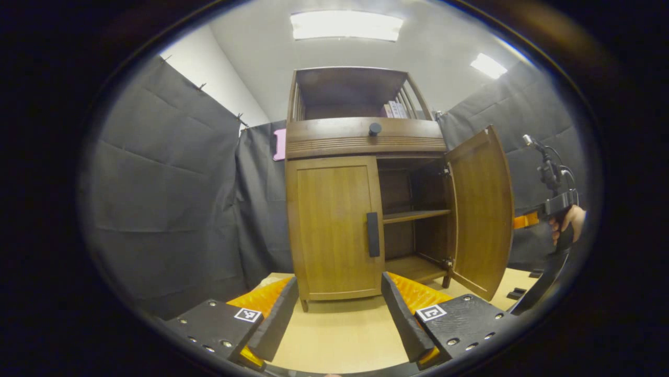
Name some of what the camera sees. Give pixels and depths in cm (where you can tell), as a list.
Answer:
- wooden shoe cabinet [360, 141]: 46.8 cm
- light wooden table [334, 335]

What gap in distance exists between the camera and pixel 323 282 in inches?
16.94

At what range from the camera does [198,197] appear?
79.8cm

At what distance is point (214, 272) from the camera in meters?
0.737

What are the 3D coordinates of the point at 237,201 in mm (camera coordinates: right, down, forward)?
(-748, 98, 1123)

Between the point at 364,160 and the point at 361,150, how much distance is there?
0.036m

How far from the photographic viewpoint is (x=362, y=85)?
0.717 meters

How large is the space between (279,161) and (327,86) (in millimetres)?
699

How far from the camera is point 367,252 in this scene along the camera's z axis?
0.443 meters

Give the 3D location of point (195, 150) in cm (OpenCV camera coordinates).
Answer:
(-92.8, -30.3, 80.0)

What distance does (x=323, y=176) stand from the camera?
0.459 meters

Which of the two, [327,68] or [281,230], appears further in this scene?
[281,230]

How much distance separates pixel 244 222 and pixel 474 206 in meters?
1.341

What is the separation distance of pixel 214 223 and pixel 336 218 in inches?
37.19

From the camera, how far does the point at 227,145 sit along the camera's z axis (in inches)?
45.86

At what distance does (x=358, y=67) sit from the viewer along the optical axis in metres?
0.594

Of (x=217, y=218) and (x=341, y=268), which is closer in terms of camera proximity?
(x=341, y=268)

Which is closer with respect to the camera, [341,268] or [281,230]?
[341,268]
